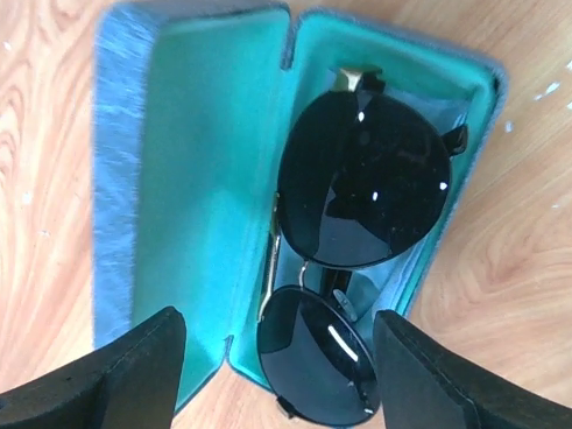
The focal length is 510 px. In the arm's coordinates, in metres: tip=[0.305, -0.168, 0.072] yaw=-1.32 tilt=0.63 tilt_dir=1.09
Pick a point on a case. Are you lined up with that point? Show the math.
Case: at (211, 69)
Where the gripper would land if it went straight down: (321, 269)
Gap right in the picture ≈ -0.021 m
Gap up in the picture ≈ 0.067 m
Picture right, in the arm's axes = (cos(yaw), sin(yaw)) = (cos(-1.32), sin(-1.32)) = (0.248, -0.969)
Picture up, in the arm's axes = (-sin(yaw), cos(yaw)) = (0.969, 0.248)
Move = gap right · picture right + gap up · picture up = -0.021 · (0.248, -0.969) + 0.067 · (0.969, 0.248) = (0.060, 0.037) m
Goal = tip + move = (0.305, -0.168) + (0.060, 0.037) = (0.365, -0.131) m
Length of the move = √(0.060² + 0.037²) = 0.070 m
Lined up (within 0.02 m)? 0.070 ≥ 0.02, so no
